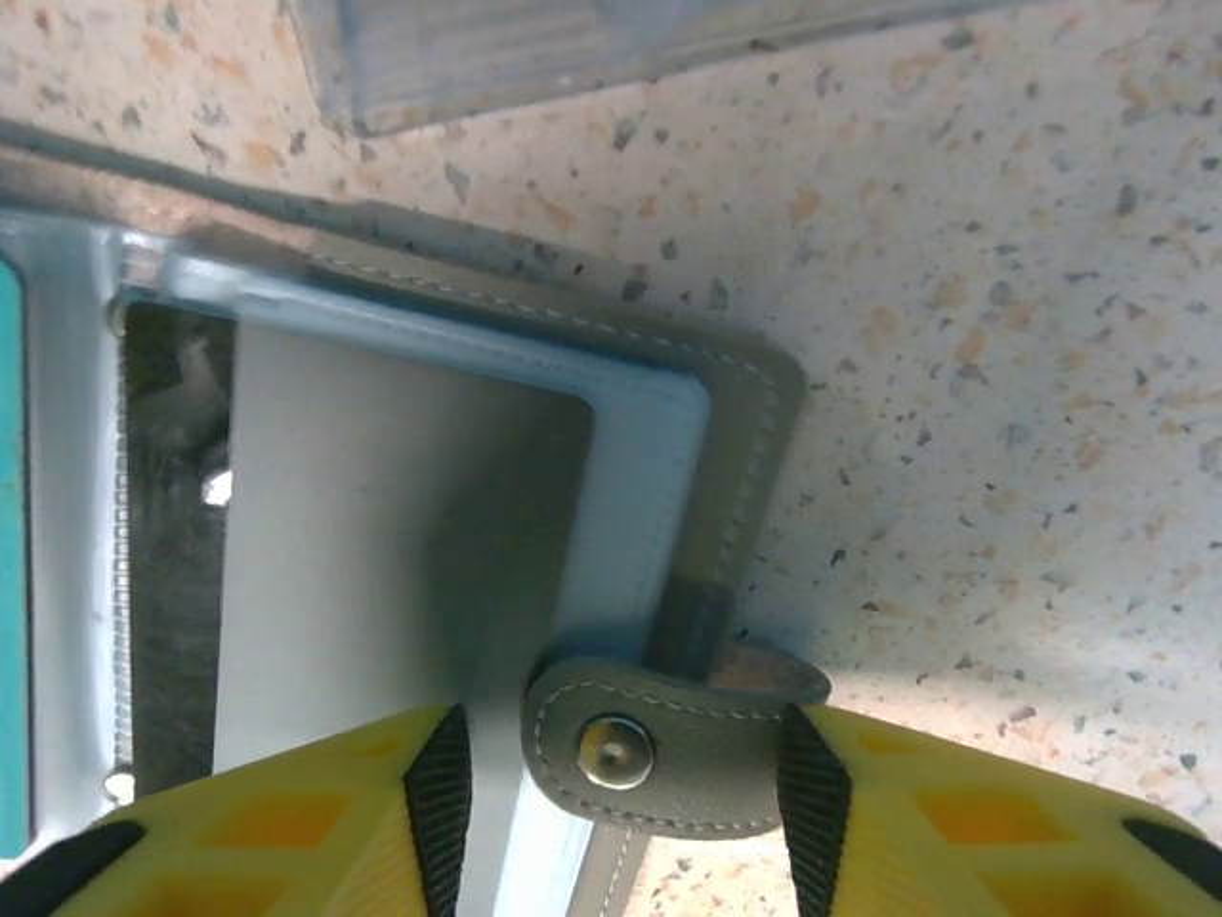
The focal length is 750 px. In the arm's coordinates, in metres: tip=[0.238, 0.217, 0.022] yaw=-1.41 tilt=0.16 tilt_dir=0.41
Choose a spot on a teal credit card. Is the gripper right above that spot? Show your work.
Teal credit card: pixel (14, 616)
Going straight down, the gripper lands at: (624, 744)
Error right in the image ≈ -0.085 m
Error up in the image ≈ 0.011 m
Image right, in the arm's axes = (cos(yaw), sin(yaw)) = (cos(-1.41), sin(-1.41)) = (0.160, -0.987)
Image up, in the arm's axes = (-sin(yaw), cos(yaw)) = (0.987, 0.160)
Move = error right × image right + error up × image up = -0.085 × (0.160, -0.987) + 0.011 × (0.987, 0.160) = (-0.003, 0.086) m
Goal = tip + move = (0.238, 0.217) + (-0.003, 0.086) = (0.235, 0.303) m
Distance to move = √((-0.003)² + 0.086²) = 0.086 m
Lined up (within 0.02 m)? 0.086 ≥ 0.02, so no
